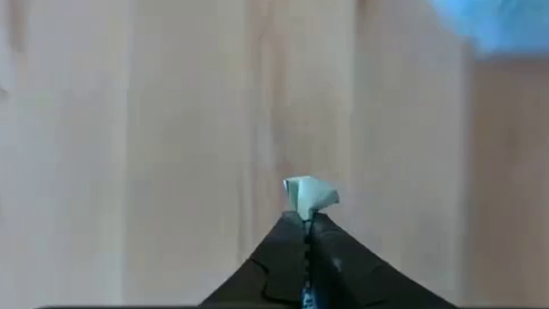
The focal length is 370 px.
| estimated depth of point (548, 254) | 14.0 cm |
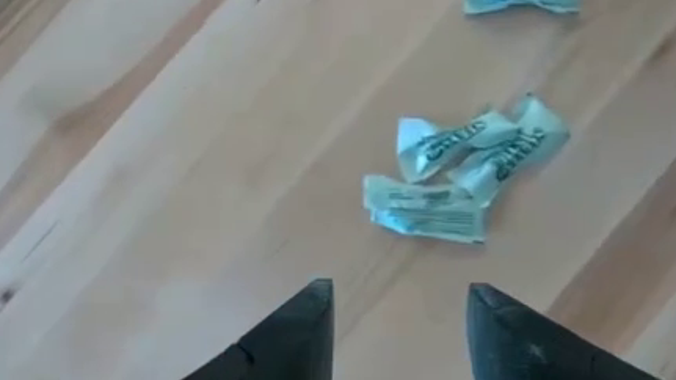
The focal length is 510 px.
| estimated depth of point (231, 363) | 6.9 cm |
